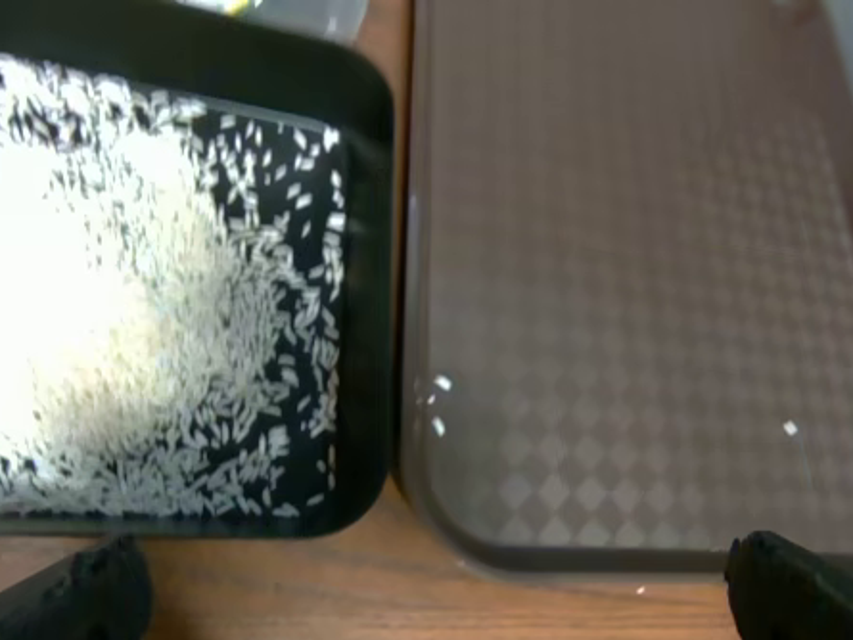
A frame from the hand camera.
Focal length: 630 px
The off-center distance of the brown tray seen at (668,386) from the gripper centerline is 4.3 inches right.
The in-plane displacement between the gripper axis and the black tray seen at (177,48) amounts to 4.1 inches left and 2.8 inches up.
Projected onto the approach axis, the distance from the fingertips to the black tray seen at (177,48) comes to 8.0 inches.
